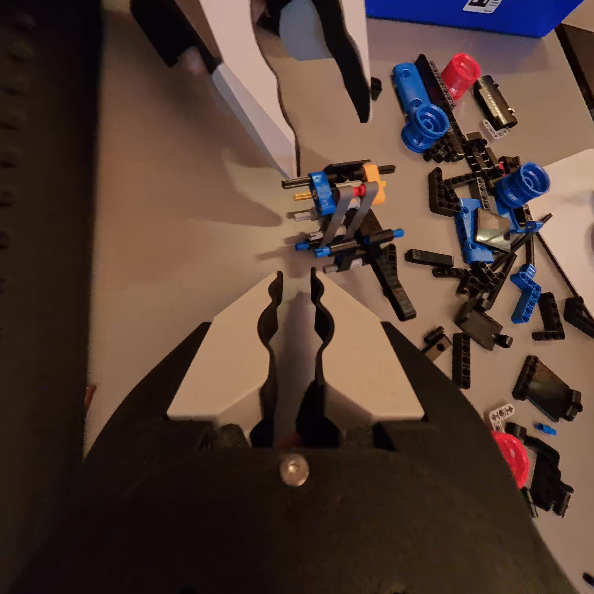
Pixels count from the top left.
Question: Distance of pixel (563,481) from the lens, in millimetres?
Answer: 177 mm

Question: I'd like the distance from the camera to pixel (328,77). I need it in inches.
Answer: 8.5 in

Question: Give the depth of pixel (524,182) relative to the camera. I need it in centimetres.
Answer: 19.9 cm

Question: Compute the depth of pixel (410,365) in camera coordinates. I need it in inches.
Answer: 3.0 in

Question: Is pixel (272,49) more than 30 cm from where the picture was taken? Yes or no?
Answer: no

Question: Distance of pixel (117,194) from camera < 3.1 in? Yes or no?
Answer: no

